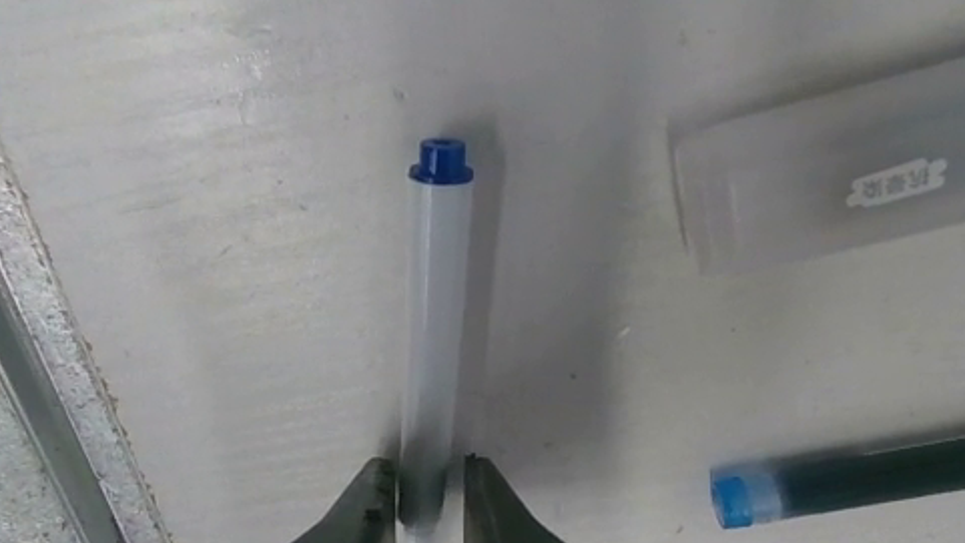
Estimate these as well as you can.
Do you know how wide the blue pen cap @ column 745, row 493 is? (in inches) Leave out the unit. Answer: 0.5
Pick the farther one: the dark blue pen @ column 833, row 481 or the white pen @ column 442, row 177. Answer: dark blue pen
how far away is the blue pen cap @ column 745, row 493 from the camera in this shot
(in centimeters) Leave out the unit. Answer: 14.6
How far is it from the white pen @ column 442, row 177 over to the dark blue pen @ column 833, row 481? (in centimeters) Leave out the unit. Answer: 9.2
